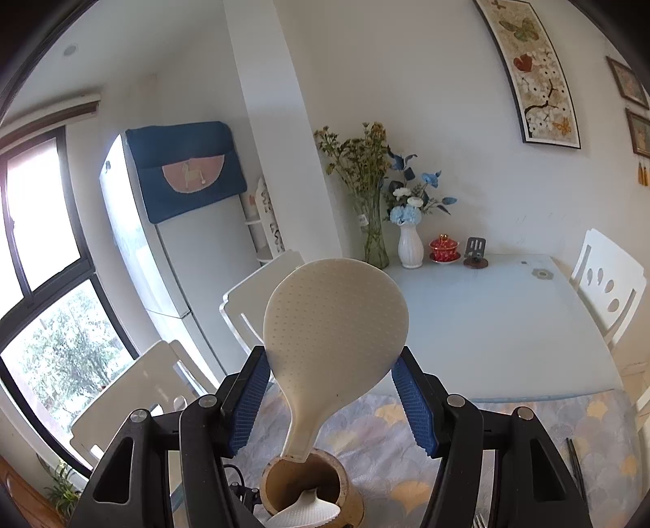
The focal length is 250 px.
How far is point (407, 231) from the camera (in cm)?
80.7
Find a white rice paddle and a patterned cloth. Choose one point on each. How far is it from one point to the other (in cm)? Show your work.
White rice paddle: pixel (337, 318), depth ~ 11.2 cm
Patterned cloth: pixel (369, 435), depth ~ 33.7 cm
Difference across the image ~ 22.3 cm
Depth difference = 33.7 - 11.2 = 22.5 cm
Distance = sqrt(difference across the image**2 + depth difference**2) = sqrt(22.3**2 + 22.5**2) = 31.7 cm
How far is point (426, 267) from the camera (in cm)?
83.2
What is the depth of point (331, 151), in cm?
72.6
